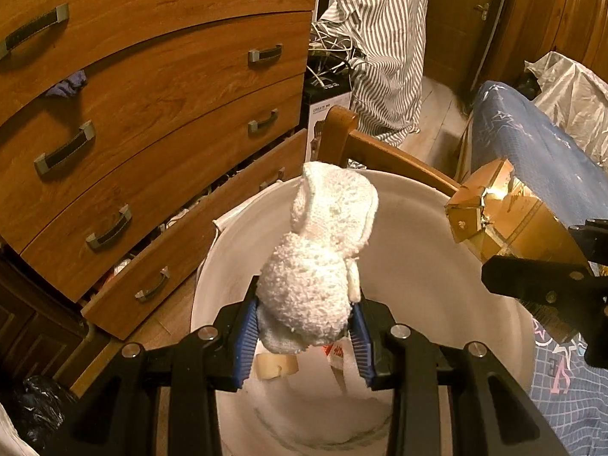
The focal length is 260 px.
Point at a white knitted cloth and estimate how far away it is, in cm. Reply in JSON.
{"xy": [308, 284], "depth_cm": 8.4}
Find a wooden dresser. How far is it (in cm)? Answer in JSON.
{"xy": [187, 37], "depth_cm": 30.5}
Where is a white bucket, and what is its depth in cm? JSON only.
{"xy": [310, 438], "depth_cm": 20.1}
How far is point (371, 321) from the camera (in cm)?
7.7
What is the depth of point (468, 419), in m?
0.041
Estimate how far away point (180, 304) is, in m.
0.612
